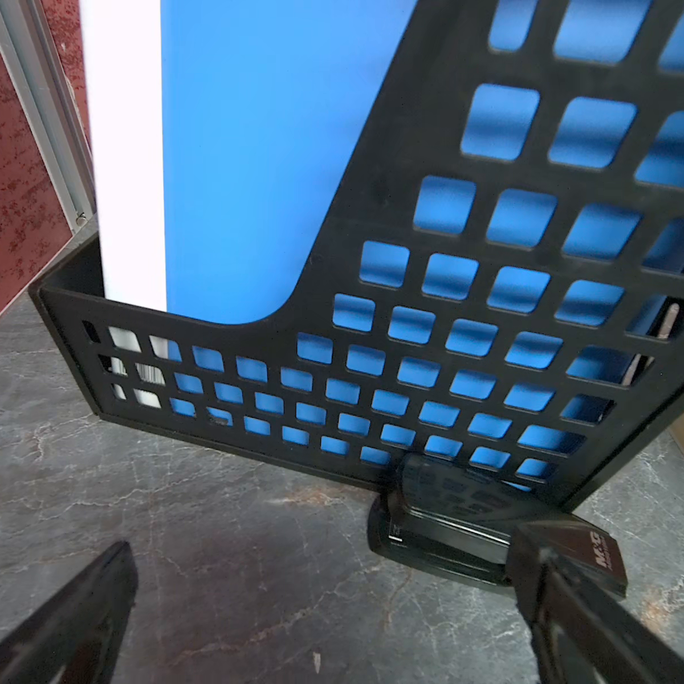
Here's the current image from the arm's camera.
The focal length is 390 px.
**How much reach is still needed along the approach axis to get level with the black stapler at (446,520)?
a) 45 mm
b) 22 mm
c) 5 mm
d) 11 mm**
a)

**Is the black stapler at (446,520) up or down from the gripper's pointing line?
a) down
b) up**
a)

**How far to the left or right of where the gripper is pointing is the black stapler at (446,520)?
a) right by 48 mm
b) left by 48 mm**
a)

